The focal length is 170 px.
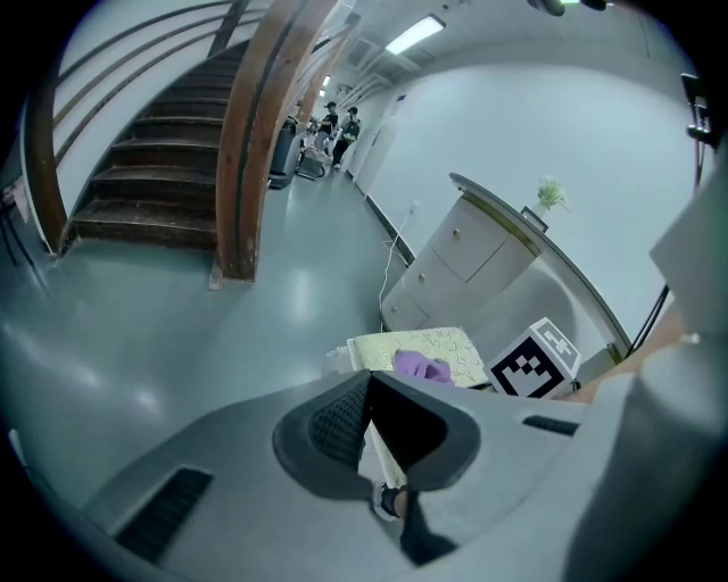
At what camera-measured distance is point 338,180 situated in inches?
113.44

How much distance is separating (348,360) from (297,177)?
8.627 feet

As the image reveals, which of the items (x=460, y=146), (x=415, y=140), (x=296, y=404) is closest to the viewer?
(x=296, y=404)

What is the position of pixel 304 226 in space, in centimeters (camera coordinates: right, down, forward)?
(-48.6, -47.7, 126.6)

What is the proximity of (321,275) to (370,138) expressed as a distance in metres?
3.584

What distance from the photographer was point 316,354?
65.2 centimetres

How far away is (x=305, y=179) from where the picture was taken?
85.61 inches

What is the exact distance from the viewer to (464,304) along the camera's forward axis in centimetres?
61.3

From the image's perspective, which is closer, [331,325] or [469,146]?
[331,325]

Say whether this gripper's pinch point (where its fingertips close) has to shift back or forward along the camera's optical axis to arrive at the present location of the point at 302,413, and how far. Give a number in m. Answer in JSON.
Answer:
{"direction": "back", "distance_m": 0.053}

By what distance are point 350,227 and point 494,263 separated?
53.38 inches

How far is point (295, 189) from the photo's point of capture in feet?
5.711

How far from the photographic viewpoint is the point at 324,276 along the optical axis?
3.223 ft

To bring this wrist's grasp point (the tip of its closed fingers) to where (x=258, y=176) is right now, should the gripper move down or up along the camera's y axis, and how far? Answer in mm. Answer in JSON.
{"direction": "up", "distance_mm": 404}

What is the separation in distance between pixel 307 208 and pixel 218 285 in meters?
1.183

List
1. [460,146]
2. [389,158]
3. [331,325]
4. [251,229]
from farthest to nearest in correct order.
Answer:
1. [389,158]
2. [460,146]
3. [331,325]
4. [251,229]

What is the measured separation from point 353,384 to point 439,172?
1.803 metres

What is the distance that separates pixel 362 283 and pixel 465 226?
27.57 inches

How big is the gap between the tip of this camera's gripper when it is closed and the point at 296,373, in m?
0.587

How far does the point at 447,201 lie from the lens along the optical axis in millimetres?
1252

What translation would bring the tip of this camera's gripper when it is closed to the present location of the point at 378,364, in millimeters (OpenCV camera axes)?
(12, 73, 156)

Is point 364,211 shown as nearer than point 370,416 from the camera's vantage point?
No

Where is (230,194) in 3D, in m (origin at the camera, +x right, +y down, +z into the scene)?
(-0.449, -0.307, 0.440)

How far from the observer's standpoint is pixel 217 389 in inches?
15.76

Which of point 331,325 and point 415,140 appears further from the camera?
point 415,140

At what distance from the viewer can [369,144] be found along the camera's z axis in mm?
2875

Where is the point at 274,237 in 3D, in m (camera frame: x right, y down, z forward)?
(-0.599, -0.331, 1.025)
